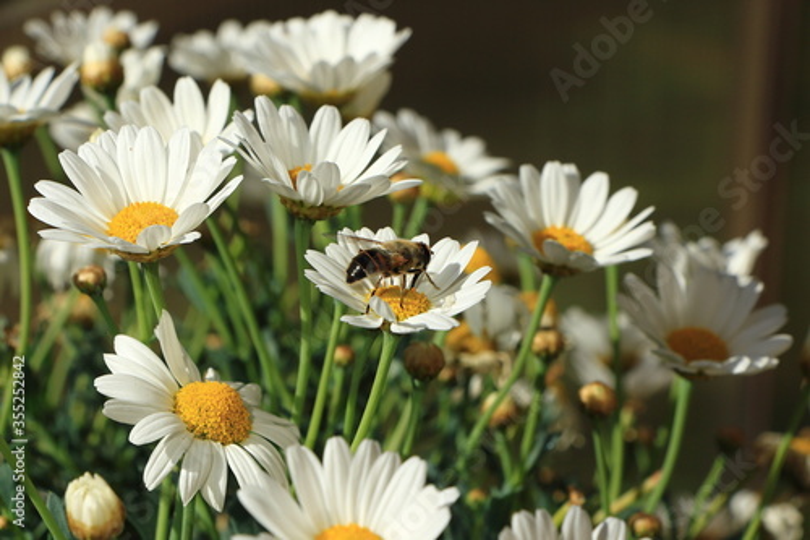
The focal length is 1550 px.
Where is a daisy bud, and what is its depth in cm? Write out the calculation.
Pixel: (101, 68)
Edge pixels: (94, 42), (109, 93)
Apparent size = √((109 - 94)² + (93 - 42)²) = 53 px
Actual size ≈ 1.1 cm
Depth = focal length × actual size / apparent size = 1550 × 1.1 / 53 = 32.2 cm
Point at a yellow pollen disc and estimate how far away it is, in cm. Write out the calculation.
Pixel: (213, 412)
Edge pixels: (177, 393), (250, 432)
Apparent size = √((250 - 177)² + (432 - 393)²) = 83 px
Actual size ≈ 1.3 cm
Depth = focal length × actual size / apparent size = 1550 × 1.3 / 83 = 24.3 cm
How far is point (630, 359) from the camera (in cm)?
38.2
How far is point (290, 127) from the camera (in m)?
0.279
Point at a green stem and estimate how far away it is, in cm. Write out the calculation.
Pixel: (618, 383)
Edge pixels: (613, 266), (618, 495)
Apparent size = √((618 - 613)² + (495 - 266)²) = 229 px
Actual size ≈ 4.7 cm
Depth = focal length × actual size / apparent size = 1550 × 4.7 / 229 = 31.8 cm
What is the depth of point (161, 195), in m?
0.271
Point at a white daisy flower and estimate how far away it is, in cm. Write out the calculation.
Pixel: (352, 497)
Edge pixels: (238, 495), (457, 497)
Apparent size = √((457 - 238)² + (497 - 495)²) = 219 px
Actual size ≈ 3.3 cm
Depth = focal length × actual size / apparent size = 1550 × 3.3 / 219 = 23.4 cm
